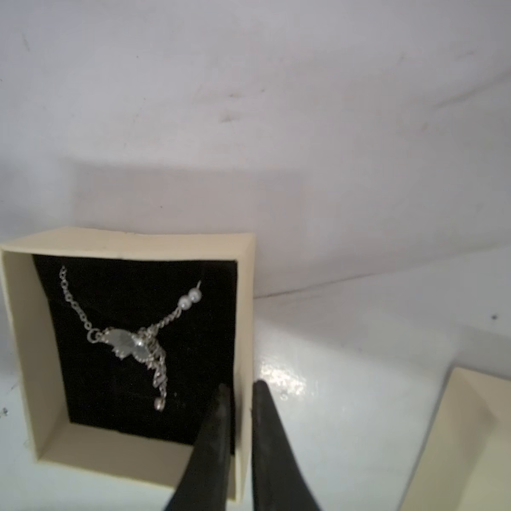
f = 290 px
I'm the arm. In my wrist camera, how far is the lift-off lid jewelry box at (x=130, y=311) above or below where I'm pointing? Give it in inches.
0.6 inches up.

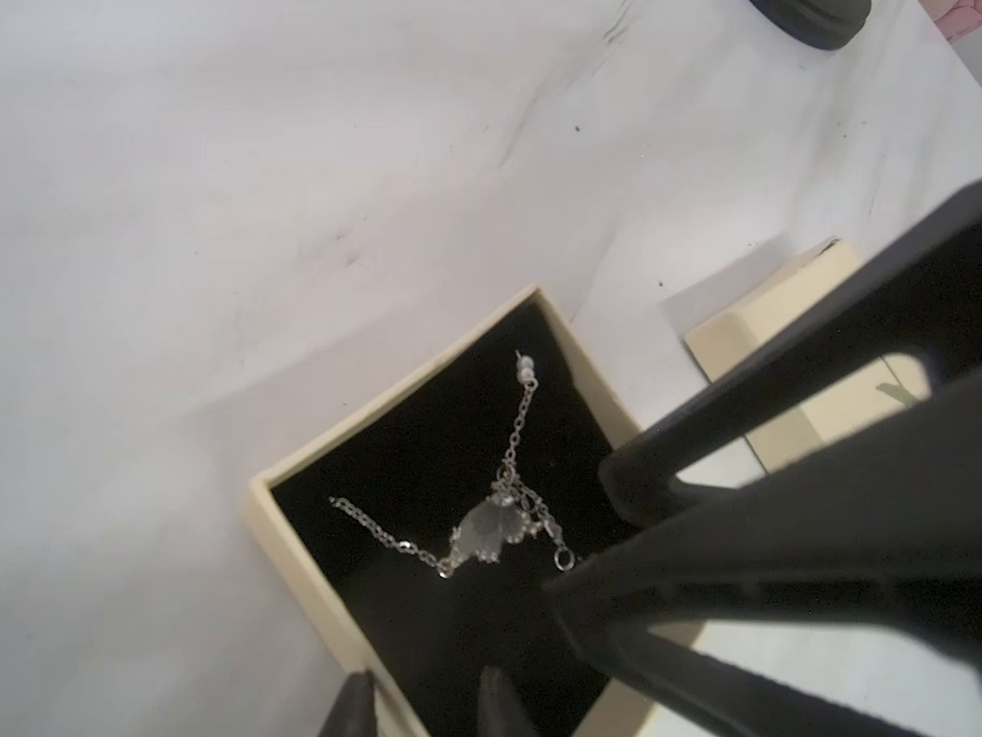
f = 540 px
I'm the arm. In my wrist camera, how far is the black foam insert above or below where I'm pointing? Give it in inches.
0.8 inches up.

